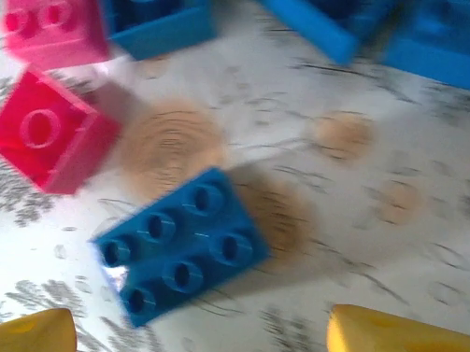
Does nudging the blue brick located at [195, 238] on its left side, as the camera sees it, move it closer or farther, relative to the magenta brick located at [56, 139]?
farther
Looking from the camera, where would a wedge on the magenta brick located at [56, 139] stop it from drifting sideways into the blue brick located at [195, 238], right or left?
right
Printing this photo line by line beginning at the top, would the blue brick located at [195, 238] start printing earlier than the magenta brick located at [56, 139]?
no
